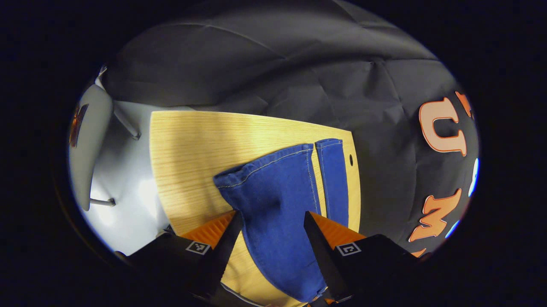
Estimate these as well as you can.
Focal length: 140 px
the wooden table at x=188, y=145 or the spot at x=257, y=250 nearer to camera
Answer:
the wooden table at x=188, y=145
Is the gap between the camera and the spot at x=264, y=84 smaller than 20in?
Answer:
no
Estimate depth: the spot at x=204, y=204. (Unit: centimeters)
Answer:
12.3cm
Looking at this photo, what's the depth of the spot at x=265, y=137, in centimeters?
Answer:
20.0cm
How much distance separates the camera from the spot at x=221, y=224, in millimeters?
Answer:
106mm
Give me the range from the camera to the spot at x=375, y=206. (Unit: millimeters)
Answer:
597mm
